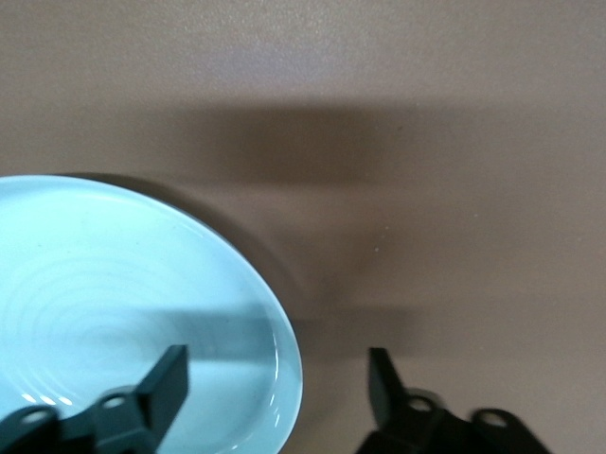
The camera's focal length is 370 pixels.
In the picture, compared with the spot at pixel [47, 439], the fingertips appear higher.
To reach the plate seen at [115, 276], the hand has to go left.
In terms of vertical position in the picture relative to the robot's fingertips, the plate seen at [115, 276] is further up.
